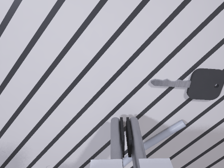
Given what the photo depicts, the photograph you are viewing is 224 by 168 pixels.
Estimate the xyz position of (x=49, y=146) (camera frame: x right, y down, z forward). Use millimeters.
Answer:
(-61, 60, 174)

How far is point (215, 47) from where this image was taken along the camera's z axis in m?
0.128

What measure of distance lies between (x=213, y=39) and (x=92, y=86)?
99mm

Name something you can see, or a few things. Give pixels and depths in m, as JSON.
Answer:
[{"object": "key", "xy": [199, 84], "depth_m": 0.139}]

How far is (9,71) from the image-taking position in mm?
136

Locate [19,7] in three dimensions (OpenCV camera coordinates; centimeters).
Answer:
(-6.2, -5.1, 11.3)

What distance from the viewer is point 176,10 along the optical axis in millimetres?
115

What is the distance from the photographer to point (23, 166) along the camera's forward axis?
18.7 cm

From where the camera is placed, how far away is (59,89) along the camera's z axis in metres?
0.144

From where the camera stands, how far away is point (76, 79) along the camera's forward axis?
5.50 inches

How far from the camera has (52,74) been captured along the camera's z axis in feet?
0.450

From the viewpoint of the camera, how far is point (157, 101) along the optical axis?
151 millimetres
